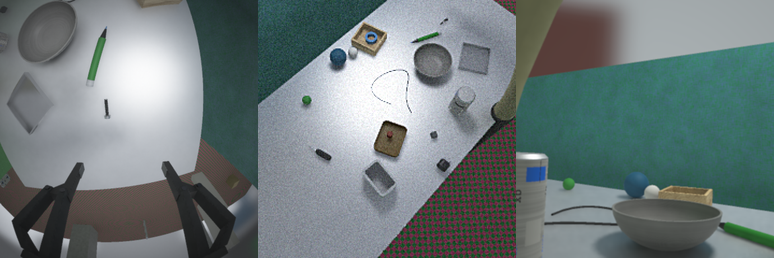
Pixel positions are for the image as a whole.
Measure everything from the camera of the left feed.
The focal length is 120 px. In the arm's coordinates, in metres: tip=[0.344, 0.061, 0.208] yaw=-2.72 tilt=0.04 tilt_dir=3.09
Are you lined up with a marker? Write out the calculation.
Marker: pixel (96, 59)
Spot straight below the gripper: (119, 117)
Offset right in the image ~ -0.045 m
Offset up in the image ~ 0.133 m
Image right, in the arm's axes = (cos(yaw), sin(yaw)) = (cos(-2.72), sin(-2.72)) = (-0.912, -0.409)
Image up, in the arm's axes = (-sin(yaw), cos(yaw)) = (0.409, -0.912)
Move = offset right * image right + offset up * image up = -0.045 * (-0.912, -0.409) + 0.133 * (0.409, -0.912) = (0.095, -0.103) m
Goal = tip + move = (0.344, 0.061) + (0.095, -0.103) = (0.439, -0.042) m
Length of the move = sqrt(0.095**2 + (-0.103)**2) = 0.140 m
Lined up (within 0.02 m)? 0.140 >= 0.02, so no
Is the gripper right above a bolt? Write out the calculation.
Bolt: pixel (106, 110)
Spot straight below the gripper: (119, 117)
Offset right in the image ~ -0.028 m
Offset up in the image ~ 0.021 m
Image right, in the arm's axes = (cos(yaw), sin(yaw)) = (cos(-2.72), sin(-2.72)) = (-0.912, -0.409)
Image up, in the arm's axes = (-sin(yaw), cos(yaw)) = (0.409, -0.912)
Move = offset right * image right + offset up * image up = -0.028 * (-0.912, -0.409) + 0.021 * (0.409, -0.912) = (0.034, -0.008) m
Goal = tip + move = (0.344, 0.061) + (0.034, -0.008) = (0.378, 0.053) m
Length of the move = sqrt(0.034**2 + (-0.008)**2) = 0.035 m
Lined up (within 0.02 m)? 0.035 >= 0.02, so no
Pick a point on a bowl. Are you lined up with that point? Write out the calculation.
Bowl: pixel (47, 31)
Spot straight below the gripper: (119, 117)
Offset right in the image ~ -0.172 m
Offset up in the image ~ 0.230 m
Image right, in the arm's axes = (cos(yaw), sin(yaw)) = (cos(-2.72), sin(-2.72)) = (-0.912, -0.409)
Image up, in the arm's axes = (-sin(yaw), cos(yaw)) = (0.409, -0.912)
Move = offset right * image right + offset up * image up = -0.172 * (-0.912, -0.409) + 0.230 * (0.409, -0.912) = (0.251, -0.139) m
Goal = tip + move = (0.344, 0.061) + (0.251, -0.139) = (0.595, -0.078) m
Length of the move = sqrt(0.251**2 + (-0.139)**2) = 0.287 m
Lined up (within 0.02 m)? 0.287 >= 0.02, so no
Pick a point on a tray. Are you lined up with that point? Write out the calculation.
Tray: pixel (28, 103)
Spot straight below the gripper: (119, 117)
Offset right in the image ~ -0.241 m
Offset up in the image ~ 0.052 m
Image right, in the arm's axes = (cos(yaw), sin(yaw)) = (cos(-2.72), sin(-2.72)) = (-0.912, -0.409)
Image up, in the arm's axes = (-sin(yaw), cos(yaw)) = (0.409, -0.912)
Move = offset right * image right + offset up * image up = -0.241 * (-0.912, -0.409) + 0.052 * (0.409, -0.912) = (0.241, 0.051) m
Goal = tip + move = (0.344, 0.061) + (0.241, 0.051) = (0.585, 0.112) m
Length of the move = sqrt(0.241**2 + 0.051**2) = 0.246 m
Lined up (within 0.02 m)? 0.246 >= 0.02, so no
